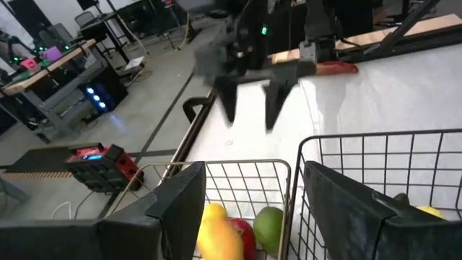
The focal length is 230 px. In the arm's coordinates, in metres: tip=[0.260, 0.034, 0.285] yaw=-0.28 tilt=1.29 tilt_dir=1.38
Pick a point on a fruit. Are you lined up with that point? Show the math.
Fruit: pixel (268, 219)
Going straight down, the gripper lands: below the picture
Error right in the picture ~ -0.030 m
Error up in the picture ~ 0.118 m
Picture right, in the arm's axes = (cos(yaw), sin(yaw)) = (cos(-0.28), sin(-0.28)) = (0.961, -0.276)
Picture up, in the arm's axes = (-sin(yaw), cos(yaw)) = (0.276, 0.961)
Move = error right * picture right + error up * picture up = -0.030 * (0.961, -0.276) + 0.118 * (0.276, 0.961) = (0.004, 0.122) m
Target = tip + move = (0.260, 0.034) + (0.004, 0.122) = (0.264, 0.156) m
Distance to move = sqrt(0.004**2 + 0.122**2) = 0.122 m
Lined up (within 0.02 m)? 0.122 >= 0.02, so no
